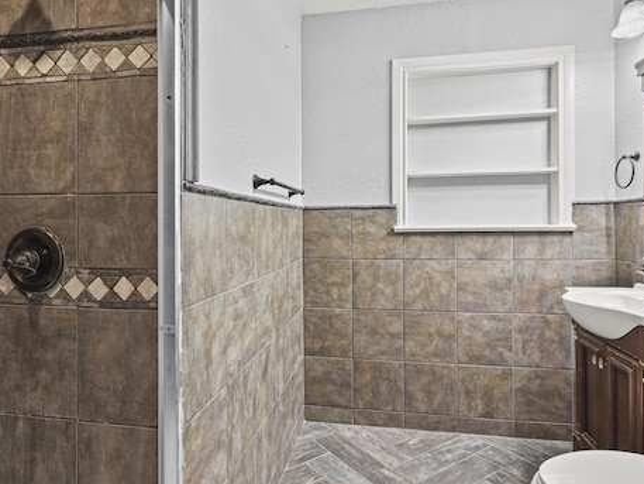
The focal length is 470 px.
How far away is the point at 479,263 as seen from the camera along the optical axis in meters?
2.79

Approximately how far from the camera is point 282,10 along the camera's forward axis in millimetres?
2464

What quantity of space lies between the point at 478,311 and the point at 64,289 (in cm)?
220

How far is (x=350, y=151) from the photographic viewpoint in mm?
2918

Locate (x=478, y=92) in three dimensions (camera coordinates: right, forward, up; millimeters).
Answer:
(931, 2838, 895)

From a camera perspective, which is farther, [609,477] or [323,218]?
[323,218]

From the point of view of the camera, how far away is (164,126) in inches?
48.9

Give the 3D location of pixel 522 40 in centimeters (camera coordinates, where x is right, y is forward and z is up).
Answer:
(115, 275, 117)

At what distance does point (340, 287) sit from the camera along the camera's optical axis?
115 inches

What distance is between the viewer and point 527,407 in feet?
9.08

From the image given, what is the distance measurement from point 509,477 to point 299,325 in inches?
52.5

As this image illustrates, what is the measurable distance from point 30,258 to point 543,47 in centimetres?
278

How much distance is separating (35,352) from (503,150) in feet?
8.44

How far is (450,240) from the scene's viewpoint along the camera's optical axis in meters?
2.81

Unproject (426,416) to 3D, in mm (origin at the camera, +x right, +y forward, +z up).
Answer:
(615, 2853, -1035)

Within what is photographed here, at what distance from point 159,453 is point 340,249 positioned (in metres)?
1.81

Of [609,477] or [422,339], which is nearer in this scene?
[609,477]

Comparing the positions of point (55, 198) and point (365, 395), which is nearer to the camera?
point (55, 198)

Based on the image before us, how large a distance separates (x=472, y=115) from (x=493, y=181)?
413 mm

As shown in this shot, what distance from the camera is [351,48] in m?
2.90

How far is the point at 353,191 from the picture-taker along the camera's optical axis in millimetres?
2915
